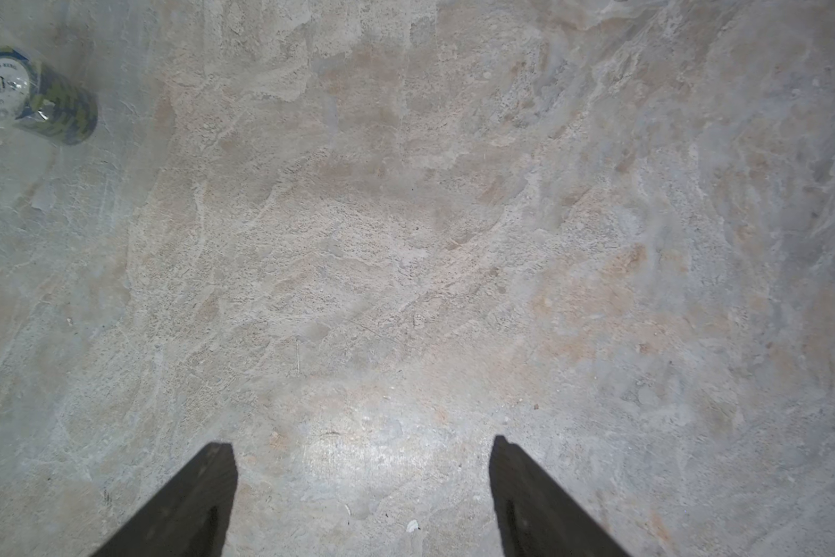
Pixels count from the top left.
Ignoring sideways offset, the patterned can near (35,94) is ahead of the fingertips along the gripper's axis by 6 in.
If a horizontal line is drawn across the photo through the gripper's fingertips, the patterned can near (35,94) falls above it.
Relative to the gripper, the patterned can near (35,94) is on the left.
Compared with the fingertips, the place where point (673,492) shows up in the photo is lower.
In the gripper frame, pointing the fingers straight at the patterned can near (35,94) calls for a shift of 7 in left and 3 in up.
